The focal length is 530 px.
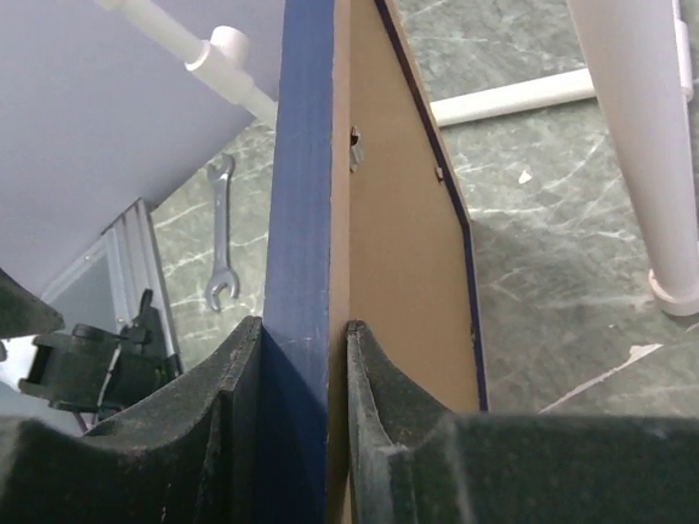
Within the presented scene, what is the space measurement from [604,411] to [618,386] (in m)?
0.020

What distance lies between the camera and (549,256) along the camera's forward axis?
43.8cm

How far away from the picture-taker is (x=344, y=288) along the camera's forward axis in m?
0.136

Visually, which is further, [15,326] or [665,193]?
[15,326]

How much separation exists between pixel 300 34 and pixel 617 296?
0.335 metres

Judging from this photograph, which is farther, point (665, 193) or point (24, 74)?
point (24, 74)

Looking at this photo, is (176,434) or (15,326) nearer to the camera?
(176,434)

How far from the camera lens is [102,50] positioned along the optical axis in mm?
589

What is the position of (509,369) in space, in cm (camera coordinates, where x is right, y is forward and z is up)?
(12.6, 42.3, -8.5)

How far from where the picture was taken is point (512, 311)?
1.435 ft

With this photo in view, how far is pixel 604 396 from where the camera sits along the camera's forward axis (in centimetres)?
38.3

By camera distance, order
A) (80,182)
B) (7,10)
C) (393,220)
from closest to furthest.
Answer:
(393,220), (7,10), (80,182)

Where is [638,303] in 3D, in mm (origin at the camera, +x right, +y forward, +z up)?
(211, 391, -31)

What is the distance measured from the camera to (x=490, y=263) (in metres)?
0.461

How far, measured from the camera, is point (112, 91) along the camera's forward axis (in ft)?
2.076

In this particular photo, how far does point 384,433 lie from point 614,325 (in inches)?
14.87

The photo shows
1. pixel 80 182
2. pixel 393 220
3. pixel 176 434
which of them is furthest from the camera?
pixel 80 182

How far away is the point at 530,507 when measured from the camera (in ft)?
0.101

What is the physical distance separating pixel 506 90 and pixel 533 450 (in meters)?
0.497

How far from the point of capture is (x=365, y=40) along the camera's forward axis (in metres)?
0.215

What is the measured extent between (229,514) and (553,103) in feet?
1.541

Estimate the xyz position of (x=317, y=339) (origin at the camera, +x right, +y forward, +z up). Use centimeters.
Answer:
(-0.8, 12.4, -1.8)

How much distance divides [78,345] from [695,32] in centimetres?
62.6
